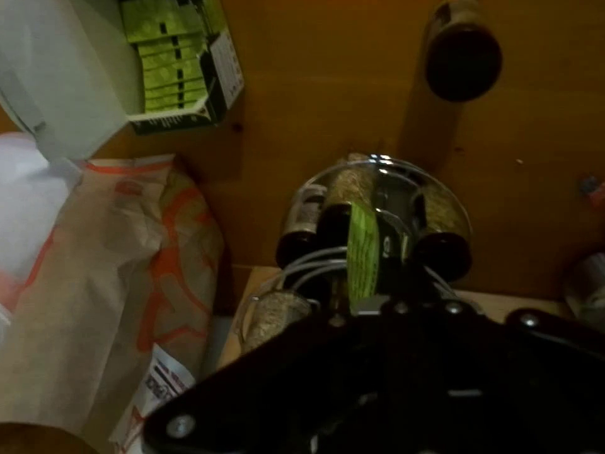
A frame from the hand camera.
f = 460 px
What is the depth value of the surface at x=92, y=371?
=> around 0.298 m
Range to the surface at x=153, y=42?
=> around 0.347 m
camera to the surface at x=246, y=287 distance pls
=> around 0.558 m
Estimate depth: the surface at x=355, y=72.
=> around 0.382 m
